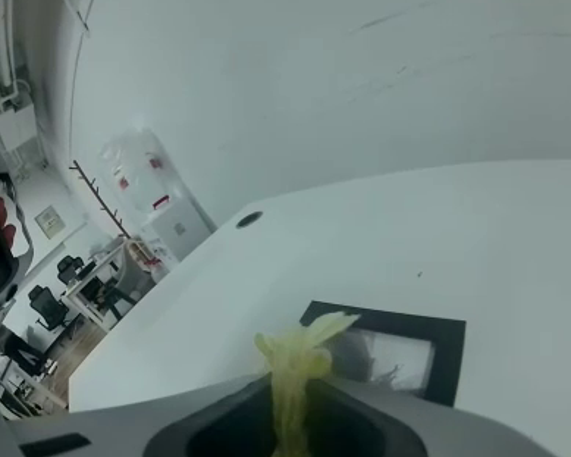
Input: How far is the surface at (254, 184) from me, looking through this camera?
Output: 93.3 centimeters
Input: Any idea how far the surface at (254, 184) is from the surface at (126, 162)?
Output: 72.3 centimeters
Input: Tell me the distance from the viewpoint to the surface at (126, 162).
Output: 103.1 centimeters
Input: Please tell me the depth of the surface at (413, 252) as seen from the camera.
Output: 19.0 centimeters
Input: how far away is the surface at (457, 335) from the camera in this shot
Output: 9.9 centimeters
